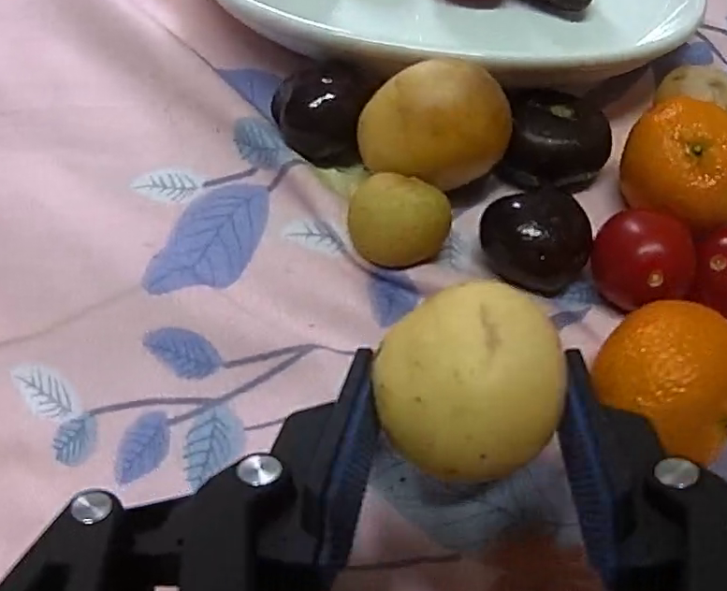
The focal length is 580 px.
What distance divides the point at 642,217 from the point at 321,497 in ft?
0.384

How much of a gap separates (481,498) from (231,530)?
74mm

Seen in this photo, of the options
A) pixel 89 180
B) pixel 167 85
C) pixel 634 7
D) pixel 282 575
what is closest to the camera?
pixel 282 575

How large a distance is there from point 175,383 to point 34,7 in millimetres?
228

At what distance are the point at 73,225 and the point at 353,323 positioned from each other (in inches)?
3.86

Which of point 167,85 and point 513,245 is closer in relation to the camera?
point 513,245

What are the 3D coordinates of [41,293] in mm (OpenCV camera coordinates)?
(-100, 3, 158)

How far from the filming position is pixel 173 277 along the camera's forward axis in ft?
0.531

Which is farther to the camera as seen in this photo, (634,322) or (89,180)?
(89,180)

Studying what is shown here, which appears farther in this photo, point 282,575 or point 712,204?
point 712,204

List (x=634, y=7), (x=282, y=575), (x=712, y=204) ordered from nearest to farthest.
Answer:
1. (x=282, y=575)
2. (x=712, y=204)
3. (x=634, y=7)

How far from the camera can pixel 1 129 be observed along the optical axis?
0.635ft

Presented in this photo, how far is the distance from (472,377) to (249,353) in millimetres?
73

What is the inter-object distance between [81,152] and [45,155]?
0.016m

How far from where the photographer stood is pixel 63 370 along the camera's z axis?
0.146 m

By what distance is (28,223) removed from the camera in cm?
17.1

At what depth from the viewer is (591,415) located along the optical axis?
0.306ft

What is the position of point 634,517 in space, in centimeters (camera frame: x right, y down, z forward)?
(3.7, 3.3, 7.2)

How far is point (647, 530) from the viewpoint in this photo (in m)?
0.069

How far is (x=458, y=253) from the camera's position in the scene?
0.165 metres

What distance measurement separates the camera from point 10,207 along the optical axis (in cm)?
17.4

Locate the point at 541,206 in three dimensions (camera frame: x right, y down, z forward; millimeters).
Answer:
(49, -24, 153)

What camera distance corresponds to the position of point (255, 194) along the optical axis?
17.9 cm
